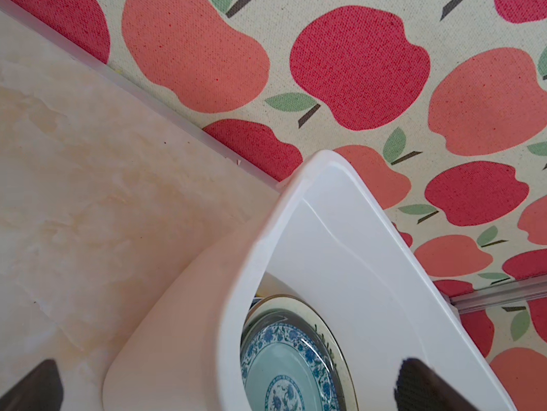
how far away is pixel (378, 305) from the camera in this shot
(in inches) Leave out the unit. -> 14.8
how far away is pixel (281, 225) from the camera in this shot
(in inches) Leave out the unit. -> 8.1
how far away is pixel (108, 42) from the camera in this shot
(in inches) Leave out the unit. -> 14.9
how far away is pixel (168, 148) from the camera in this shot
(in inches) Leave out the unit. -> 15.8
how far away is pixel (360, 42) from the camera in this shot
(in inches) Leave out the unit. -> 15.8
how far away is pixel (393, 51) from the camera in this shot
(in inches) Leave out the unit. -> 16.3
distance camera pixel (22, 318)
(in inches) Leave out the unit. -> 9.4
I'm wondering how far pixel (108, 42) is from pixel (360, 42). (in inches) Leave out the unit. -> 11.6
